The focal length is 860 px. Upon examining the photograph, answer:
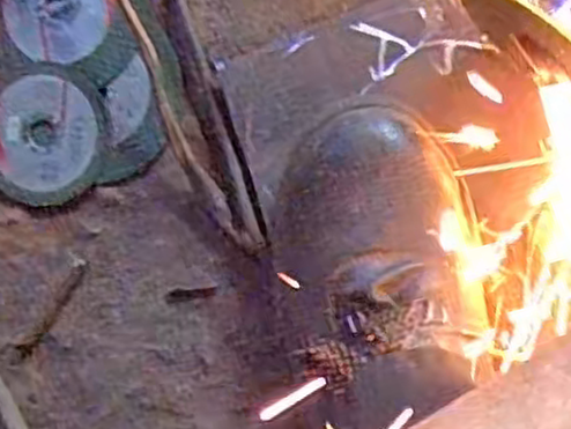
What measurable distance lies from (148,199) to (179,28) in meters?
0.101

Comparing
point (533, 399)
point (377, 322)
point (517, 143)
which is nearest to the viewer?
point (533, 399)

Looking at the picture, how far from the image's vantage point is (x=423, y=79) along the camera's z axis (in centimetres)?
45.8

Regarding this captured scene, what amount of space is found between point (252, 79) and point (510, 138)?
14.5 cm

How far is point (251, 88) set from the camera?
19.28 inches

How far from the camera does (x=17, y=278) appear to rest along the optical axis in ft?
1.708

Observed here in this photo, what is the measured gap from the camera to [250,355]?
49.7 centimetres

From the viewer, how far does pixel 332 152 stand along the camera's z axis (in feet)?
1.387

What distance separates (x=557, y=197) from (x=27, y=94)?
0.309 m

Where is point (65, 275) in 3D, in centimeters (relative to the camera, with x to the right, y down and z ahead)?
(-13.2, 3.7, 51.4)

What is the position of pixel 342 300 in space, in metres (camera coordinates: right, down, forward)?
(0.028, 0.042, 0.421)

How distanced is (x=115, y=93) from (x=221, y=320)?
0.486ft

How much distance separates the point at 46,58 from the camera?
1.686 ft

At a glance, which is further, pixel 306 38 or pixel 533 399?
pixel 306 38

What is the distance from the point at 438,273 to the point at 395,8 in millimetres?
157

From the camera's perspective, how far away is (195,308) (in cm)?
50.2

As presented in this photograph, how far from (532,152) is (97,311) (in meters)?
0.263

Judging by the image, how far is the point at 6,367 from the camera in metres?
0.517

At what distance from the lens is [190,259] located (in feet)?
1.644

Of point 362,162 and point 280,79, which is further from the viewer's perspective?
point 280,79

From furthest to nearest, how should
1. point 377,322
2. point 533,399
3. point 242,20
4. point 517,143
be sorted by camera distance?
point 242,20
point 517,143
point 377,322
point 533,399

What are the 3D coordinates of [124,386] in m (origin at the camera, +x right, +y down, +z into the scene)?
(-0.096, 0.103, 0.511)

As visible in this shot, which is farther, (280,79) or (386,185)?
(280,79)
